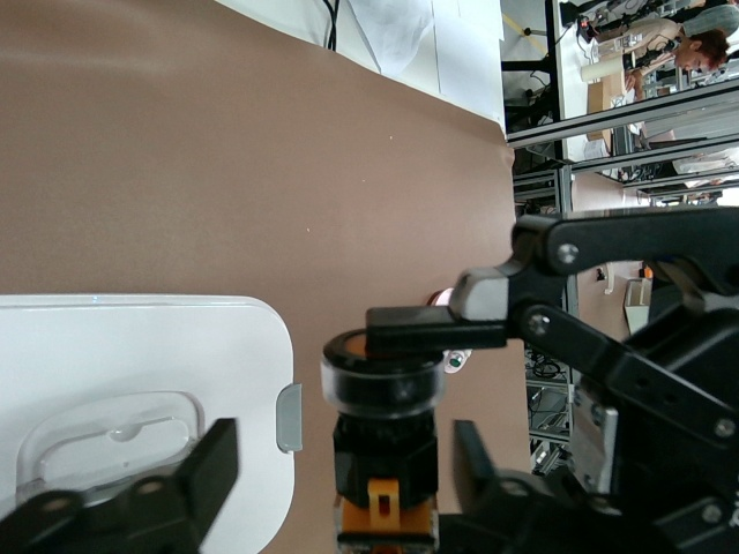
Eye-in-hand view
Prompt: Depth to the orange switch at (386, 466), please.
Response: That's 14.6 cm.

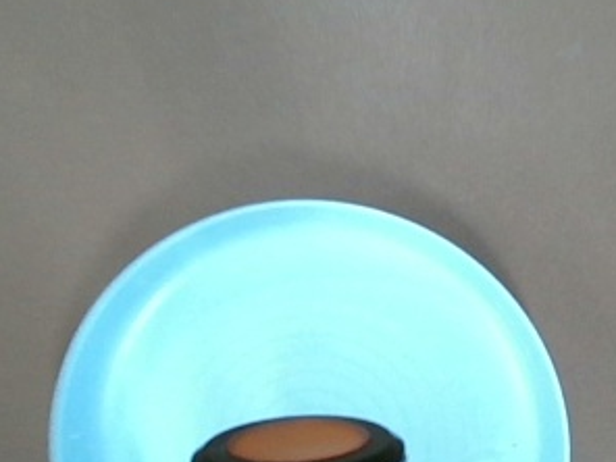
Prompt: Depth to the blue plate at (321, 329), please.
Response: That's 29.6 cm.

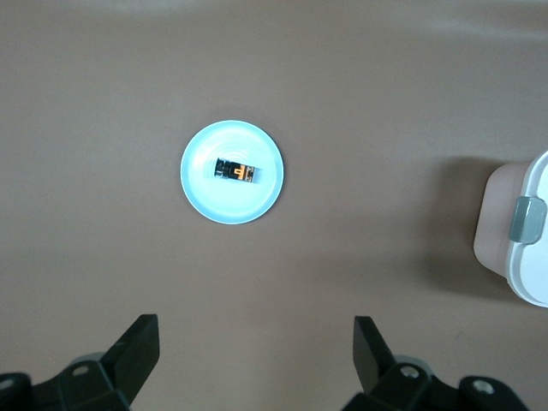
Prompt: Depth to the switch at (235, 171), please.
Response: That's 57.5 cm.

